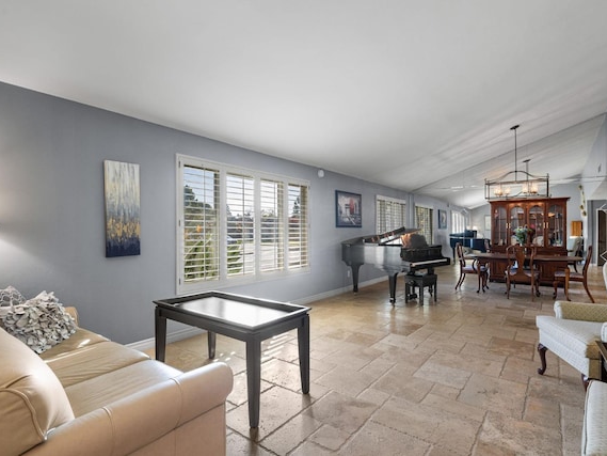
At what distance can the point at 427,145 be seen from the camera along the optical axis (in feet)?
18.6

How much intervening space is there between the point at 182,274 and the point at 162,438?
8.73 ft

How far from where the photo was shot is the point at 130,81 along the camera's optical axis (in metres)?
2.80

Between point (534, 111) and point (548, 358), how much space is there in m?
3.83

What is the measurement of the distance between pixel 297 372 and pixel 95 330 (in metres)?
1.92

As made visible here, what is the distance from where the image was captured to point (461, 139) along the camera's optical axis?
568cm

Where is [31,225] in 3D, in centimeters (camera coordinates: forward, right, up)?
(277, -223, 2)

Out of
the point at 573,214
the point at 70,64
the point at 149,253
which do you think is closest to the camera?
the point at 70,64

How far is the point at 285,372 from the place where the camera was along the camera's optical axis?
2935mm

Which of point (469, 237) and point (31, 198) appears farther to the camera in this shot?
point (469, 237)

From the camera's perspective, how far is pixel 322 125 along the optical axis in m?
4.23

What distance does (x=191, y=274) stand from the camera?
12.9ft

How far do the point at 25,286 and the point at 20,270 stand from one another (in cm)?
13

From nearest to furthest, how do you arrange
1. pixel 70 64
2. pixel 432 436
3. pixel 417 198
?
pixel 432 436
pixel 70 64
pixel 417 198

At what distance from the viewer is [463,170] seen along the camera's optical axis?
819 cm

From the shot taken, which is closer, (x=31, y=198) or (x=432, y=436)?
(x=432, y=436)

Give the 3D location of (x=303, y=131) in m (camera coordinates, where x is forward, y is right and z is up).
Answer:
(4.30, 0.00, 1.25)

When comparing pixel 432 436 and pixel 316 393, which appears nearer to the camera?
pixel 432 436

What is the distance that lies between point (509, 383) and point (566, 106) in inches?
190

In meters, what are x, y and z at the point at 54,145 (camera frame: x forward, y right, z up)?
(2.90, -2.14, 0.71)

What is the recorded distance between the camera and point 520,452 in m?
1.82

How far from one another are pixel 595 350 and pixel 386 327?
7.49ft

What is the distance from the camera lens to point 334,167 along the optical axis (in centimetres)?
600
